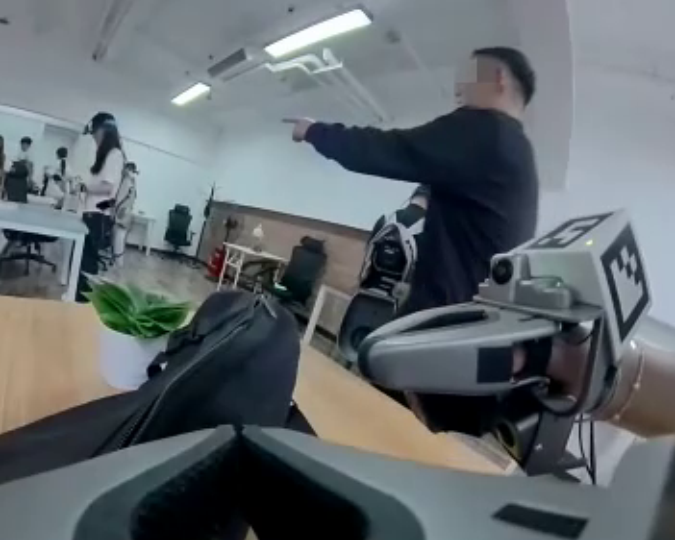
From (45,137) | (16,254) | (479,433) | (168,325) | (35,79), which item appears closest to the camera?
(479,433)

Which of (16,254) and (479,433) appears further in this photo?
(16,254)

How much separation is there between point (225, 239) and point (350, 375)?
180.75 inches

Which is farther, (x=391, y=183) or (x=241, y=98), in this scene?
(x=241, y=98)

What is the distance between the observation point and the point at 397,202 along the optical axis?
134.69 inches

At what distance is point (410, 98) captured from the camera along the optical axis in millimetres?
3417

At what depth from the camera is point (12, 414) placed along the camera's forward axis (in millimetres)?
162

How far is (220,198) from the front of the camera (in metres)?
5.087

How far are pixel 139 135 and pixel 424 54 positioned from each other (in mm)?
4879

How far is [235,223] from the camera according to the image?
15.657 feet

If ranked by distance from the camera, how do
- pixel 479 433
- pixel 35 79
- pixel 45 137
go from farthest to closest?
pixel 45 137 → pixel 35 79 → pixel 479 433

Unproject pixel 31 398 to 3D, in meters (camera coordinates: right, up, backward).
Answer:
(-0.350, -0.158, -0.197)

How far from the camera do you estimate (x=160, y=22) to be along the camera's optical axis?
108.51 inches

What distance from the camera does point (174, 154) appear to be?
487.6cm

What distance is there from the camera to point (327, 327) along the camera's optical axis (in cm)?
372.5

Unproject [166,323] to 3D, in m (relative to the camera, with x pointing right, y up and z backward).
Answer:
(-0.216, -0.070, -0.323)

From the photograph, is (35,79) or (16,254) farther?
(35,79)

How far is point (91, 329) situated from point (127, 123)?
585.7 centimetres

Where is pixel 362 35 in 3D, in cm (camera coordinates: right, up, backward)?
(41.8, 238.8, -268.5)

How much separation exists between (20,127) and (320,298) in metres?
6.567

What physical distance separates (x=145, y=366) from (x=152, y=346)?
34 mm

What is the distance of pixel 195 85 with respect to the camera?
11.270 feet

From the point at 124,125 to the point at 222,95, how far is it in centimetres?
202.4
